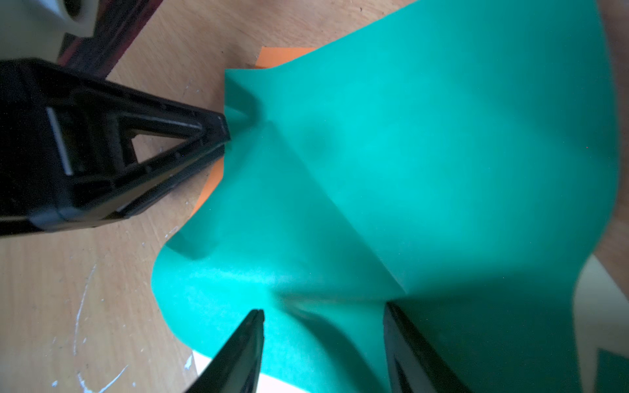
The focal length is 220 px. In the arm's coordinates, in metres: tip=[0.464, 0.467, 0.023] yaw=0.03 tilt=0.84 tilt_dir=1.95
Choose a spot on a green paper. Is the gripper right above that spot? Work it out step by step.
Green paper: pixel (420, 180)
Where the gripper would land: (327, 315)
Offset right in the image: about 0.047 m
Offset up in the image: about 0.056 m
Image right, in the arm's axes = (cos(yaw), sin(yaw)) = (cos(0.03), sin(0.03)) = (1.000, 0.030)
Image up, in the arm's axes = (-sin(yaw), cos(yaw)) = (-0.030, 1.000)
Move = offset right * image right + offset up * image up = 0.047 * (1.000, 0.030) + 0.056 * (-0.030, 1.000) = (0.045, 0.057) m
Target = tip + move = (0.464, 0.467) + (0.045, 0.057) = (0.509, 0.524) m
Distance to move = sqrt(0.045^2 + 0.057^2) = 0.073 m
Lined up (within 0.02 m)? 0.073 >= 0.02, so no
